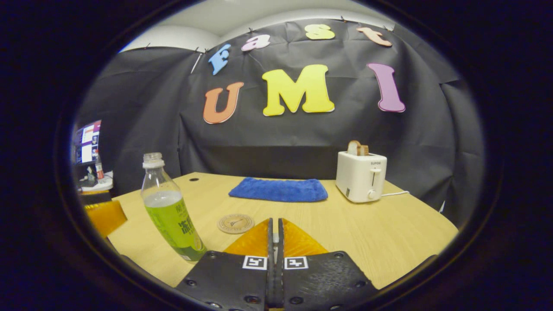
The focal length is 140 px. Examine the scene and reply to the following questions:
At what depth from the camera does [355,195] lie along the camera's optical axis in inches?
14.33

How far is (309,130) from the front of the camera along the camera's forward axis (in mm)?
605

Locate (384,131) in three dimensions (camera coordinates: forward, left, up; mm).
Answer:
(467, -478, 144)

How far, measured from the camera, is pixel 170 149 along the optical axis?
0.81 m

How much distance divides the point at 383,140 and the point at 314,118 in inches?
13.80

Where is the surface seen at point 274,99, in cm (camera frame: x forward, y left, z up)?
(65.1, 1.8, 35.4)

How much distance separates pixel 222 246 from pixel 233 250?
185 mm

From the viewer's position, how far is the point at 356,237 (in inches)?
8.34

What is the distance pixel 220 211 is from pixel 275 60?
0.90 metres

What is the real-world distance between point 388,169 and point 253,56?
3.617 ft

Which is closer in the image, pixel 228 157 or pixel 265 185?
pixel 265 185

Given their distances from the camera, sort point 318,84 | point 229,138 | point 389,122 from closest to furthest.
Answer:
point 389,122
point 318,84
point 229,138

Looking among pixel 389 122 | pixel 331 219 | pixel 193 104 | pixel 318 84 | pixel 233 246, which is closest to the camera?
pixel 233 246

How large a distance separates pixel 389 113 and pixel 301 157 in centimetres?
49.2

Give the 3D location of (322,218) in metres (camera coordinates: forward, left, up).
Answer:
(0.312, -0.114, -0.174)

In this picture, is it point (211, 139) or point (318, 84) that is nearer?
point (318, 84)

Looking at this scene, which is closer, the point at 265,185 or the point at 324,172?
the point at 265,185

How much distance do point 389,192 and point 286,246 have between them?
0.53 metres

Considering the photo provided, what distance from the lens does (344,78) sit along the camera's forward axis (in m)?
0.50

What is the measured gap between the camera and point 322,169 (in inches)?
23.99

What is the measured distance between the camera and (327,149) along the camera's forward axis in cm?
58.4

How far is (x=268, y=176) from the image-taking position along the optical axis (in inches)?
27.51

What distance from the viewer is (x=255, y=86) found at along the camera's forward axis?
0.68 meters
